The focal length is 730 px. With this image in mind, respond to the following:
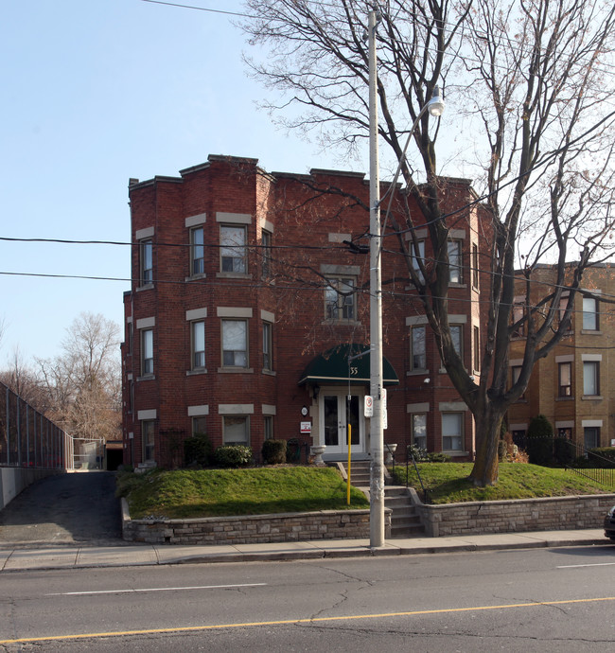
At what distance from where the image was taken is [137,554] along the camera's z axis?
1527cm

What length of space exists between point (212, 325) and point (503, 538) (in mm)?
11286

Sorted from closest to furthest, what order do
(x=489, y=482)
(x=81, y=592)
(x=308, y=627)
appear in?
1. (x=308, y=627)
2. (x=81, y=592)
3. (x=489, y=482)

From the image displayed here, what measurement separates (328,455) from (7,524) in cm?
1054

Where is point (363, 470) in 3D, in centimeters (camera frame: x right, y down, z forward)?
(177, 453, 2291)

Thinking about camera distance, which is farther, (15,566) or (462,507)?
(462,507)

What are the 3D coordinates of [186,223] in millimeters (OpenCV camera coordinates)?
(-4090, -3481, 24766)

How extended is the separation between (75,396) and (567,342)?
5334 cm

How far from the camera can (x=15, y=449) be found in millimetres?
23328

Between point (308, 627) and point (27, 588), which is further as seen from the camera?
point (27, 588)

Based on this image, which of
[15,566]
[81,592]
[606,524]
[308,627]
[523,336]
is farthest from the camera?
[523,336]

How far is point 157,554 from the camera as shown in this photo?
602 inches

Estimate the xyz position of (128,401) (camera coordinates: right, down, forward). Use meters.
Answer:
(-8.21, 3.44, 33.44)

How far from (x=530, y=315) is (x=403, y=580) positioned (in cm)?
1072

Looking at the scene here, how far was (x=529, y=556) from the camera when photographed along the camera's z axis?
1500cm

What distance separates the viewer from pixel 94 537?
682 inches

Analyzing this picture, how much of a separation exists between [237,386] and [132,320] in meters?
4.69

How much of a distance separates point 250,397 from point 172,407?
2.64 m

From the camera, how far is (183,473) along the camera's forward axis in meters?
20.3

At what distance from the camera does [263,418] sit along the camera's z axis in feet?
80.3

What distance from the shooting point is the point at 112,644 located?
24.8 feet

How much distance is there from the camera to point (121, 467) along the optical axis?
94.4ft

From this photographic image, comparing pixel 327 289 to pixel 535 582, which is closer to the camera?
pixel 535 582
